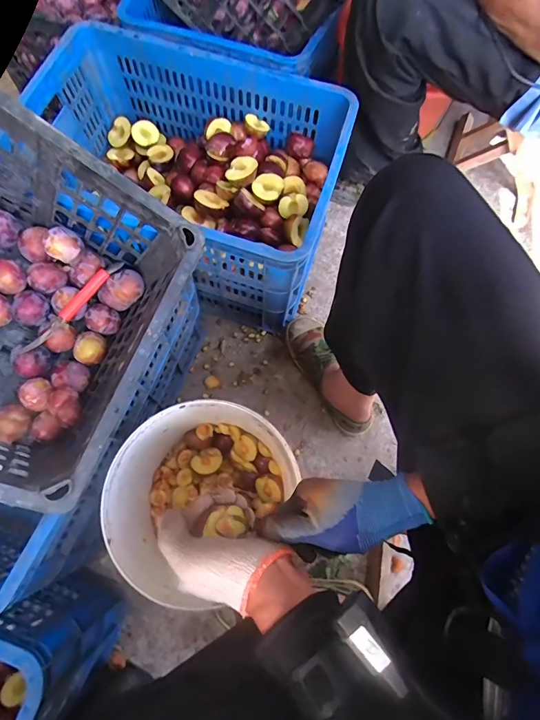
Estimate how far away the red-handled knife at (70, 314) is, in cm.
57.4
